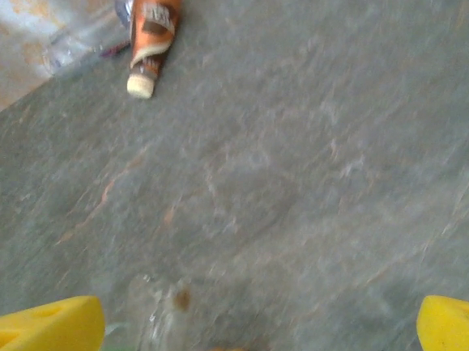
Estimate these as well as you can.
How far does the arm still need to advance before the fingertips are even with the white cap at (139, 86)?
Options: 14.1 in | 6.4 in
14.1 in
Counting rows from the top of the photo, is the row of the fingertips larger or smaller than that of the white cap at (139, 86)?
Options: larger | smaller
larger
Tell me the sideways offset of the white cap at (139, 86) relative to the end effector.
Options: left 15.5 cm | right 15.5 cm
left 15.5 cm
